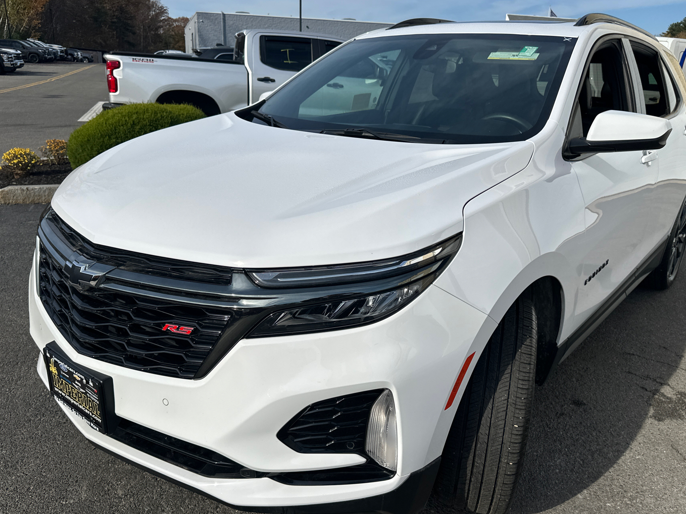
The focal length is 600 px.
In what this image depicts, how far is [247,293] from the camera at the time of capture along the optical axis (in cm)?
161

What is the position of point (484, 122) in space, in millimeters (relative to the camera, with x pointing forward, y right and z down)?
(2602, 612, -584)

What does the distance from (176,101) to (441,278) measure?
8.13 meters

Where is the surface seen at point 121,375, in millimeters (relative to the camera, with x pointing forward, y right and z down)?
(1784, -648, 346)

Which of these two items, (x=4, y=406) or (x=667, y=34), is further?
(x=667, y=34)

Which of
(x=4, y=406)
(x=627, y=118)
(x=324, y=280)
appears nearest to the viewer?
(x=324, y=280)

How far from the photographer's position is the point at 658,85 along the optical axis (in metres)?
3.86

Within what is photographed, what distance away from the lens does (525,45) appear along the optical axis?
2.93 m

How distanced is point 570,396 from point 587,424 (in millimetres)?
259

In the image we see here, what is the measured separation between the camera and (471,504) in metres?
2.06

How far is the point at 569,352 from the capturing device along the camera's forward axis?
2667 millimetres

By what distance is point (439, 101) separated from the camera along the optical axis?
2.85m

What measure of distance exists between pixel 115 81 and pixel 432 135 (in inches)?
278

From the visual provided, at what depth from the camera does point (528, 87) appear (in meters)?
2.68

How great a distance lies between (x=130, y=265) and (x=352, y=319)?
26.2 inches

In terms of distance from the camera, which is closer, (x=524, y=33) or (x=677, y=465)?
(x=677, y=465)

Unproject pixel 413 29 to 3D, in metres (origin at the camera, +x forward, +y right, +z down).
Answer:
(3.51, 0.41, -1.33)

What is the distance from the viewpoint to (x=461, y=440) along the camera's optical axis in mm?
1953

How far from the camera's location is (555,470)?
8.16 feet

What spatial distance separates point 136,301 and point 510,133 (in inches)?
62.7

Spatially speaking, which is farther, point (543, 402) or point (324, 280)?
point (543, 402)

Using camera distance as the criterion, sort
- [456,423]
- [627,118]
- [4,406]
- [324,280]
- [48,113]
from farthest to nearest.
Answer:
[48,113] → [4,406] → [627,118] → [456,423] → [324,280]

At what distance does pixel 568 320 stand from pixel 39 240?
2088mm
